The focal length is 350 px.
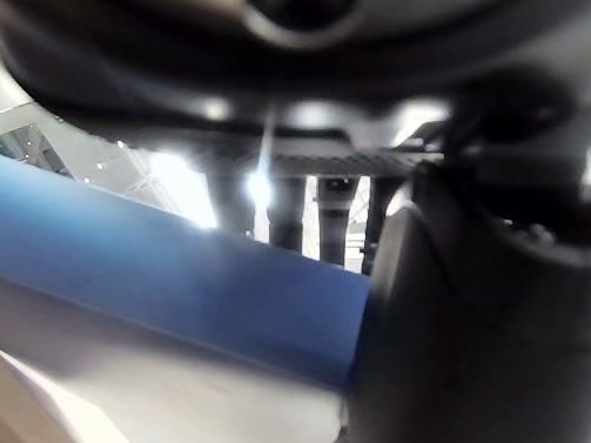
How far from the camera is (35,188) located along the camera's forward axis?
0.109 m

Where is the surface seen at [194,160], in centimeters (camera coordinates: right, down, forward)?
(-1.9, -1.1, 6.6)

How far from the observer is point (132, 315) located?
0.296ft

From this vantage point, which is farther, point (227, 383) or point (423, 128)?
point (227, 383)

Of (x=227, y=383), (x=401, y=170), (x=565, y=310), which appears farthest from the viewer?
(x=227, y=383)

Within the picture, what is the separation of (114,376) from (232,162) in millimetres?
99

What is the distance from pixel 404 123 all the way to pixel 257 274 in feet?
0.185

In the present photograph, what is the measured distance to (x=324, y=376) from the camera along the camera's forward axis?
8.0cm

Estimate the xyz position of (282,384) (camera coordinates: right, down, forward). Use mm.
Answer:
(-3, 39, 83)

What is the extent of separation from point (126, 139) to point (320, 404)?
7.2 cm

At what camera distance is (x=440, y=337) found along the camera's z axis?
49 millimetres

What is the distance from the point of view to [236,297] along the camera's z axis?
0.298 feet

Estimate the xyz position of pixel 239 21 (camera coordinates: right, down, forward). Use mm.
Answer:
(-7, -26, 47)

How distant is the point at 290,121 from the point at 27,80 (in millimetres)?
41

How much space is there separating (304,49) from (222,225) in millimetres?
67

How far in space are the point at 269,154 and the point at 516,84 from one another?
0.039 m

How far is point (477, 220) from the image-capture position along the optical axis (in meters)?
0.046

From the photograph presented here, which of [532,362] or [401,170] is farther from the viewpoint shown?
[401,170]

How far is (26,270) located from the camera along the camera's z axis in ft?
0.323

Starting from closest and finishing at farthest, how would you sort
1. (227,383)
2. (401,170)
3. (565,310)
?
(565,310)
(401,170)
(227,383)

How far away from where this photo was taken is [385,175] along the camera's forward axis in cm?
7.4

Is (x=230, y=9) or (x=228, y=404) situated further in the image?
(x=228, y=404)

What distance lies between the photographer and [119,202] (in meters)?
0.105
